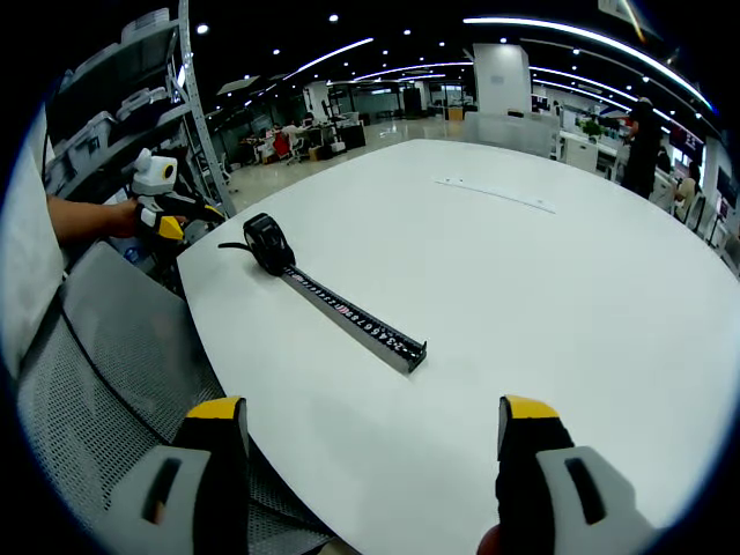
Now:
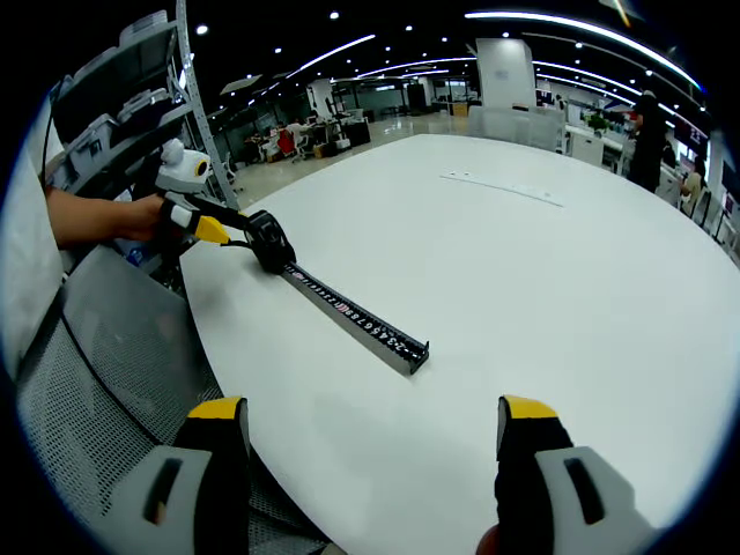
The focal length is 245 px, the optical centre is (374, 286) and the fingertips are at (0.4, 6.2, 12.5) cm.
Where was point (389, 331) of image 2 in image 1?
[388, 331]
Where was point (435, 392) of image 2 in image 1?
[433, 390]
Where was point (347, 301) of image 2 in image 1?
[347, 303]
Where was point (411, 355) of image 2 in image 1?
[410, 355]
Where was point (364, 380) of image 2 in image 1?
[364, 379]
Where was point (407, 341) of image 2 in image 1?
[405, 341]
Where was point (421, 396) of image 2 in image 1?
[419, 394]
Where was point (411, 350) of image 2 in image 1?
[409, 350]
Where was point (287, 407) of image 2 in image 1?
[287, 405]
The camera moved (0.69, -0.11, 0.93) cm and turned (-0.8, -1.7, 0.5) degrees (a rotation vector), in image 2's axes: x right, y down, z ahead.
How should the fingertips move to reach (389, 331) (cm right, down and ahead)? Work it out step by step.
In image 1: (388, 331)
Lens distortion: small
Without the rotation = (388, 331) rotated by (0.8, 1.7, -0.5) degrees = (396, 327)
Shift in x = 396 - 389 = 7 px, too small to triangulate
Depth by eye ≈ 22.2 cm
Right of the camera = (x - centre x) × depth / focal length = (389 - 374) × 22.2 / 245 = 1.4 cm
Down from the camera = (y - centre y) × depth / focal length = (331 - 286) × 22.2 / 245 = 4.1 cm
Offset = (right, down, depth) - fingertips = (1.4, 4.1, 22.2) - (0.4, 6.2, 12.5) = (1.0, -2.1, 9.7) cm
Between the fingers? no
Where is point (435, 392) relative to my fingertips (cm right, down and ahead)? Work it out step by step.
In image 1: (433, 390)
Lens distortion: small
Without the rotation = (433, 390) rotated by (0.8, 1.7, -0.5) degrees = (441, 386)
Shift in x = 441 - 435 = 6 px, too small to triangulate
Depth by eye ≈ 18.2 cm
Right of the camera ≈ 5.0 cm
Down from the camera ≈ 8.7 cm
Offset = (right, down, depth) - fingertips = (5.0, 8.7, 18.2) - (0.4, 6.2, 12.5) = (4.6, 2.5, 5.7) cm
Between the fingers? no
